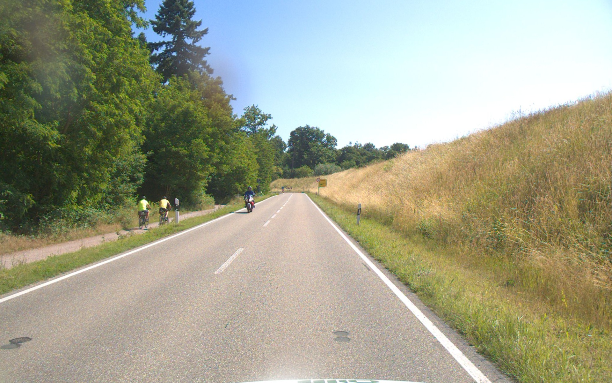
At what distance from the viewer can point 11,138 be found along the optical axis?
19972 mm

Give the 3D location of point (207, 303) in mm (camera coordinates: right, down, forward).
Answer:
(-1366, 1451, 6821)

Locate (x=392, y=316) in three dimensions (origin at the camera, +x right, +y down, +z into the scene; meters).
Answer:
(1.00, 1.49, 6.30)

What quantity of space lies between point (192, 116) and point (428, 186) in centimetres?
2823

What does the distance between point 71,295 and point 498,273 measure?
272 inches

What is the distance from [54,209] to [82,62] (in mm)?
5851

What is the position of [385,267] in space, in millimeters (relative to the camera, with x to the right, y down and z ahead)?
(1492, 1500, 10274)

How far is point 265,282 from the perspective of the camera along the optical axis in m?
8.40

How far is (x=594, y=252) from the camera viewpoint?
6693 mm

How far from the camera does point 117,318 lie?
5994mm

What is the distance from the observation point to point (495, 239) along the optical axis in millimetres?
11007

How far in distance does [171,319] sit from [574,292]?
16.5 feet

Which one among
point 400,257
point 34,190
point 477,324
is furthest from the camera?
point 34,190

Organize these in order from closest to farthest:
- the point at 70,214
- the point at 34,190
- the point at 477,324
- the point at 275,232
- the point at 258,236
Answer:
the point at 477,324 < the point at 258,236 < the point at 275,232 < the point at 34,190 < the point at 70,214

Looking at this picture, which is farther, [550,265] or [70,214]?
[70,214]

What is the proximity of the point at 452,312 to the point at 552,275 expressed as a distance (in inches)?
83.9

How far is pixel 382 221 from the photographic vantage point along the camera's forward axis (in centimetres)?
2303

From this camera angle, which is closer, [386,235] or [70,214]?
[386,235]

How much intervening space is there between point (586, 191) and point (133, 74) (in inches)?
731

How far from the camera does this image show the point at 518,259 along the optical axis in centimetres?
851

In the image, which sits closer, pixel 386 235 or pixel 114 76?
pixel 386 235

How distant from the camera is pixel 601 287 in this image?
20.6 ft

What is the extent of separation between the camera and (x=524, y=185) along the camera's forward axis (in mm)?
13340
